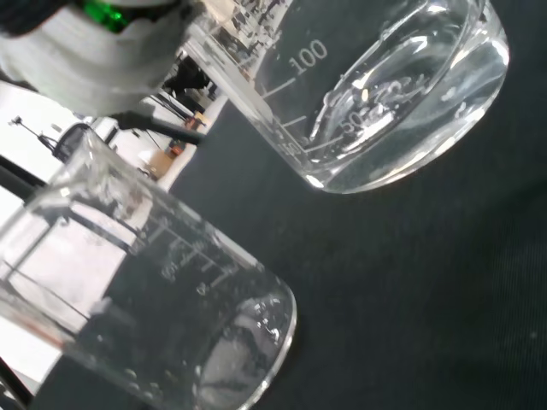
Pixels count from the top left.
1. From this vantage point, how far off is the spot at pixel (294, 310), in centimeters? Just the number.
19.2
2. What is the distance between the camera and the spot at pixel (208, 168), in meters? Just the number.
0.483
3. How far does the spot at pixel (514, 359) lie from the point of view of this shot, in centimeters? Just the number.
11.5
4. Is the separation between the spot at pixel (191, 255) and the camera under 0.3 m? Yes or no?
yes
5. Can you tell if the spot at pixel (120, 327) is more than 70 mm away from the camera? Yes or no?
yes
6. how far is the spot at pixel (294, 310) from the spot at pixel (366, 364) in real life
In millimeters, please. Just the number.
48
